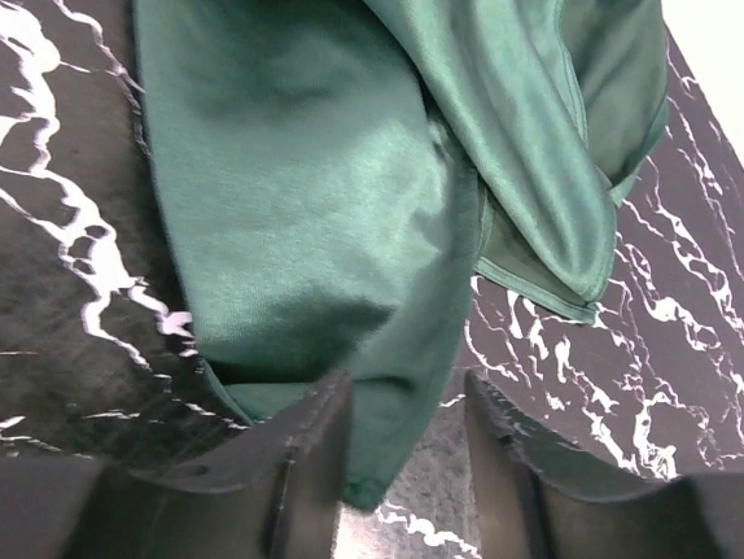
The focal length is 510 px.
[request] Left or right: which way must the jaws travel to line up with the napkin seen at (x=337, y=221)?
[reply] Left
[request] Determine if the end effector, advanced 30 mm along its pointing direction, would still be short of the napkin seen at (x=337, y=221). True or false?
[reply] True
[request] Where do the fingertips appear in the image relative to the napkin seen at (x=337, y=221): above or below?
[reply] Below
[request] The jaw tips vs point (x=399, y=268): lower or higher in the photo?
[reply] Lower
